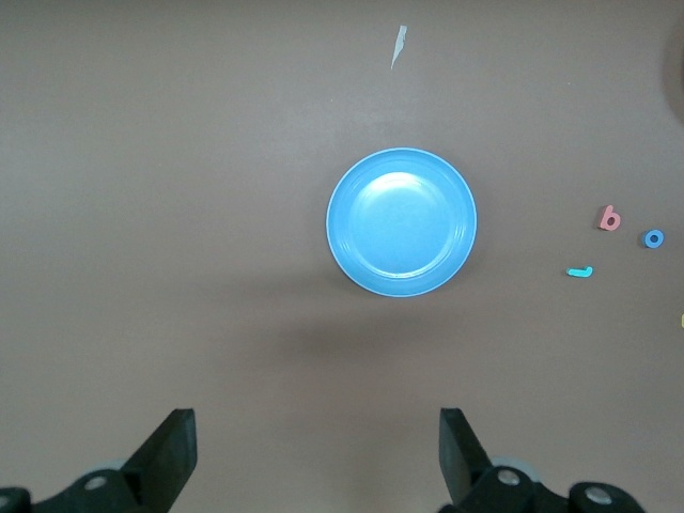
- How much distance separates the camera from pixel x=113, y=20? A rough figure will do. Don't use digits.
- twenty-one inches
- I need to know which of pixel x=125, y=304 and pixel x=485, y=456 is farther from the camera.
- pixel x=125, y=304
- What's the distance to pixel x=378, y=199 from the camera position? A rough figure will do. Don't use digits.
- twenty-two inches
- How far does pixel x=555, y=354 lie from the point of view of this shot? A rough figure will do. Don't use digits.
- twenty-three inches
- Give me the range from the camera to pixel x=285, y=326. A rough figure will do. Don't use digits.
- twenty-three inches
